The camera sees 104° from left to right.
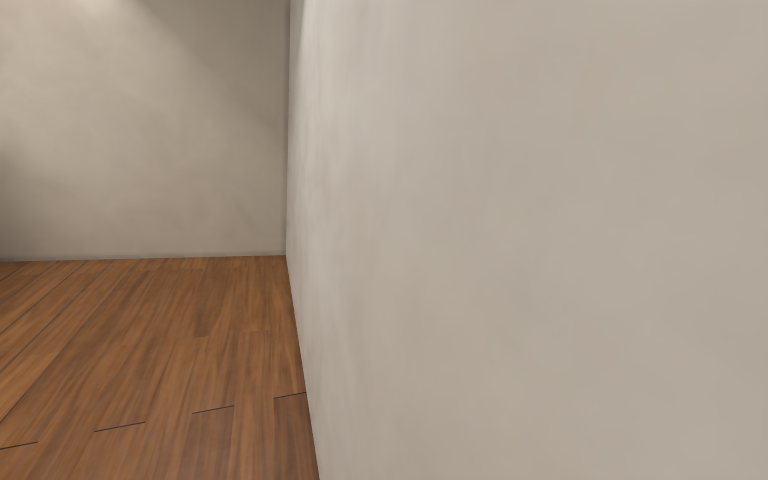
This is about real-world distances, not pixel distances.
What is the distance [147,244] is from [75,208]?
0.42 meters

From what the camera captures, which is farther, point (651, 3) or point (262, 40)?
point (262, 40)

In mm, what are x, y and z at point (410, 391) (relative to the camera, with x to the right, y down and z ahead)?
(31, 176, 353)

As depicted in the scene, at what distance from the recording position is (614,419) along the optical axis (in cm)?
14.6

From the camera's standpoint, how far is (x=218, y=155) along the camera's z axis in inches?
80.58

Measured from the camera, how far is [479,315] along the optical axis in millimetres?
238

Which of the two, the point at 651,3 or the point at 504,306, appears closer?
the point at 651,3

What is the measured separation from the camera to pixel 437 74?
0.29 meters

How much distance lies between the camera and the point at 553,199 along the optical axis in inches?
6.94

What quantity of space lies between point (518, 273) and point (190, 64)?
2.32 meters

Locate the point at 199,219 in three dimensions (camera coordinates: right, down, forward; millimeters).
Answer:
(-1310, -146, 2151)

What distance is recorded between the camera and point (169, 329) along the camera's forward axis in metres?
1.50

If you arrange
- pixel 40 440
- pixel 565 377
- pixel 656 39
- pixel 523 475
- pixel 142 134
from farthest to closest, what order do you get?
pixel 142 134 > pixel 40 440 > pixel 523 475 > pixel 565 377 > pixel 656 39

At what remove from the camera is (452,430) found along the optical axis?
0.897 ft

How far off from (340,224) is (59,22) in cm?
214.0

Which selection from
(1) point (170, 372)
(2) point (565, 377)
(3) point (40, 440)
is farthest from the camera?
(1) point (170, 372)

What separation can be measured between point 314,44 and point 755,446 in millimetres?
1204

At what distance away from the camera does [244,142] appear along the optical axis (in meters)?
2.07

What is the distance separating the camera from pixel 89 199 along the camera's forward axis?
1.90 metres

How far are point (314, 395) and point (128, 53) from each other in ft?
6.90

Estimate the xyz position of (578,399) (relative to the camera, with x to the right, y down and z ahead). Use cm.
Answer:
(10.5, 8.6, 16.3)

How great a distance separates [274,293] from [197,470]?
3.462 ft

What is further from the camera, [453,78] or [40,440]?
[40,440]
